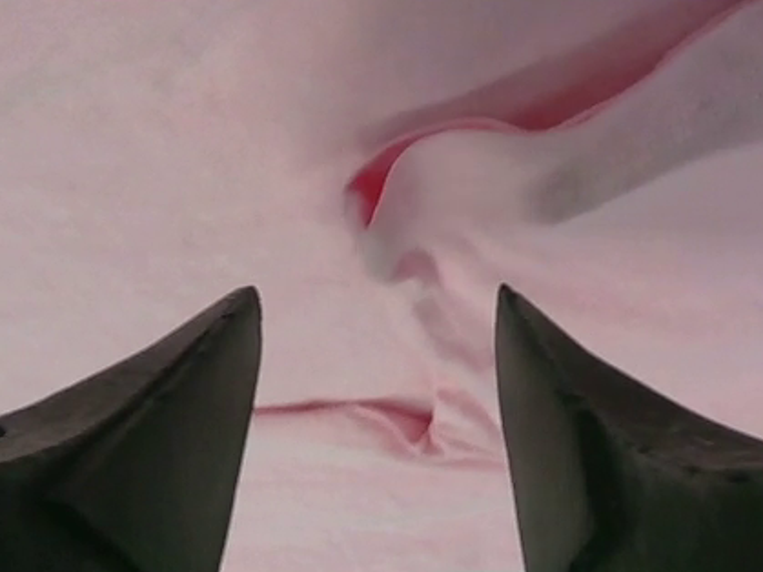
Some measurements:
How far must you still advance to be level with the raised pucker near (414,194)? about 30 millimetres
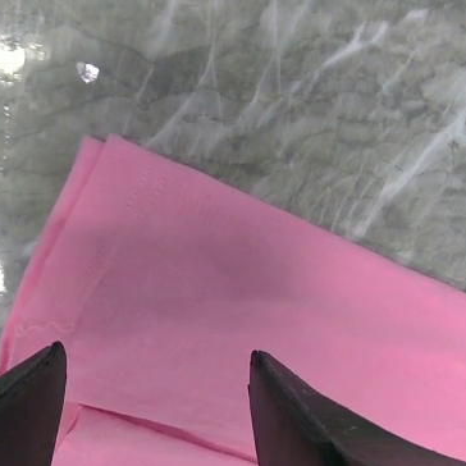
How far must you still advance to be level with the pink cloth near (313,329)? about 49 millimetres
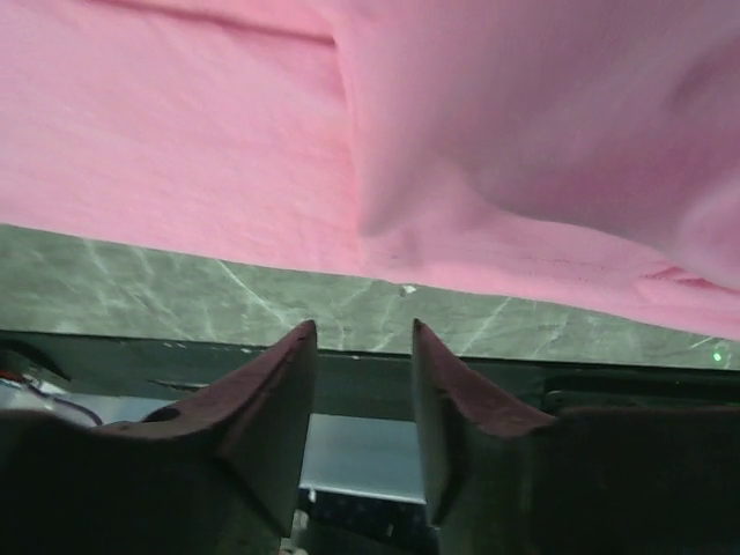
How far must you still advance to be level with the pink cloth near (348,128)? about 49 millimetres
